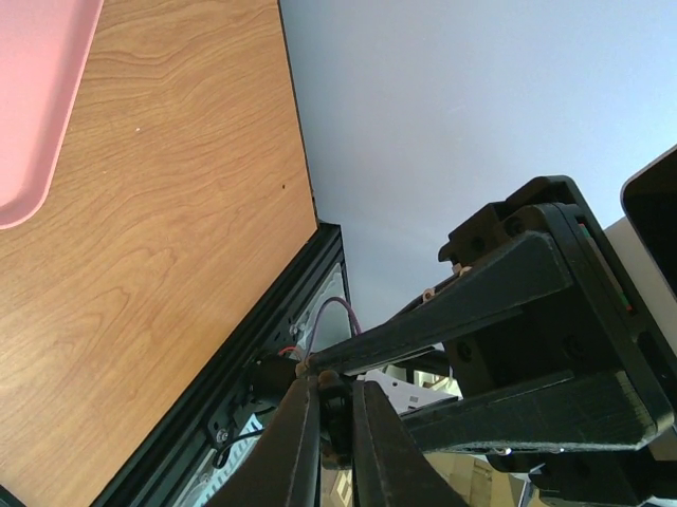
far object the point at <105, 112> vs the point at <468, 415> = point at <105, 112>
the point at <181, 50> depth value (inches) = 15
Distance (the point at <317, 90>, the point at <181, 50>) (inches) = 11
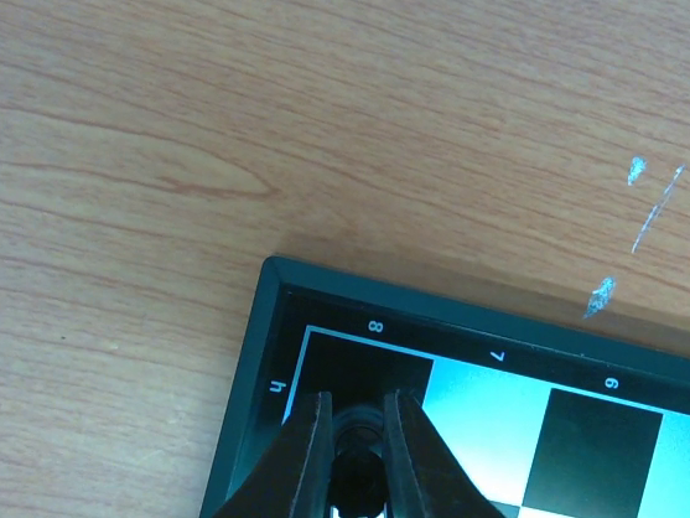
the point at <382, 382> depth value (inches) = 5
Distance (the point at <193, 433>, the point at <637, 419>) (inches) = 5
